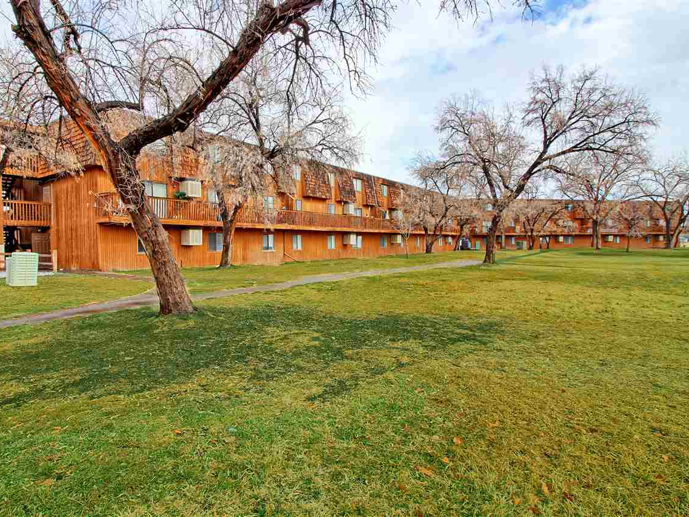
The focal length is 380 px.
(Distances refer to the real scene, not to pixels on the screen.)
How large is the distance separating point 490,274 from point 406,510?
696 inches

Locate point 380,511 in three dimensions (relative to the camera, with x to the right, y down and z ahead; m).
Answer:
(0.22, 1.53, 2.31)

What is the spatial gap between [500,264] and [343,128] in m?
13.3

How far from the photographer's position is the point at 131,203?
6965 mm

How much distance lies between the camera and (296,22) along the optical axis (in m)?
7.07

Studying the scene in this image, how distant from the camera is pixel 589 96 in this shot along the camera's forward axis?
66.1ft

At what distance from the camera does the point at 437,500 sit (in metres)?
2.41

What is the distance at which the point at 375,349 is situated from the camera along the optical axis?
5832mm

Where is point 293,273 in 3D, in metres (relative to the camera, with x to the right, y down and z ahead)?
(-2.53, 0.75, 18.70)

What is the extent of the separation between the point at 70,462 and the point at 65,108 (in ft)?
21.3

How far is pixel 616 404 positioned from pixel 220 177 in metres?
18.3

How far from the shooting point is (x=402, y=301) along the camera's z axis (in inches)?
420

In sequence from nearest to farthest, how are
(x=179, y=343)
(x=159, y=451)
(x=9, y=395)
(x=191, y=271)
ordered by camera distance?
1. (x=159, y=451)
2. (x=9, y=395)
3. (x=179, y=343)
4. (x=191, y=271)

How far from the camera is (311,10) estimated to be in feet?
22.7

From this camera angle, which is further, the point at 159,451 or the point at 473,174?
the point at 473,174

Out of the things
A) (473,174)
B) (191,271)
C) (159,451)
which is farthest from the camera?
(473,174)

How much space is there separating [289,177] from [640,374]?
61.5 ft

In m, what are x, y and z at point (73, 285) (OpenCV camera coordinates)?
(-9.55, 0.94, 13.10)

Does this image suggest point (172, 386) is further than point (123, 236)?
No

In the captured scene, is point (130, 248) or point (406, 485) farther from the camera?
point (130, 248)

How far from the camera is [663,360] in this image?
5.31 m

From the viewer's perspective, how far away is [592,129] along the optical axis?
20.2 m

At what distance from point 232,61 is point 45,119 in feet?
17.1
